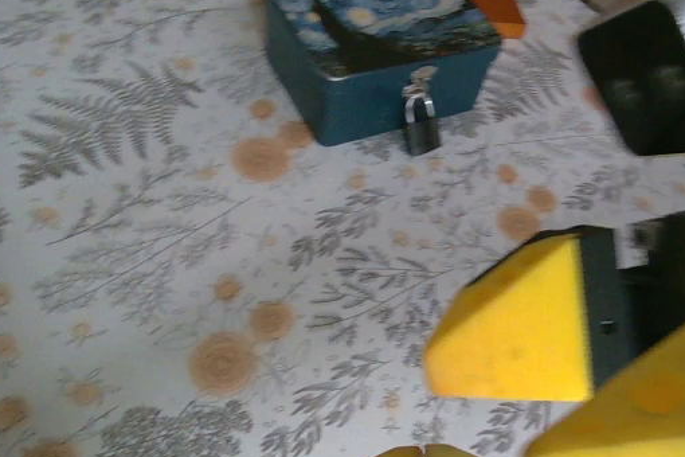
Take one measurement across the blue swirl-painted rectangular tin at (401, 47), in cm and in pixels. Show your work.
Real size: about 19.7 cm
Endpoints: (271, 62), (498, 36)
Size in pixels = sqrt((498 - 271)^2 + (62 - 36)^2) = 228 px
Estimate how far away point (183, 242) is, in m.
0.369
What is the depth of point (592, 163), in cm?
50.8
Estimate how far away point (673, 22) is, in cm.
12.1
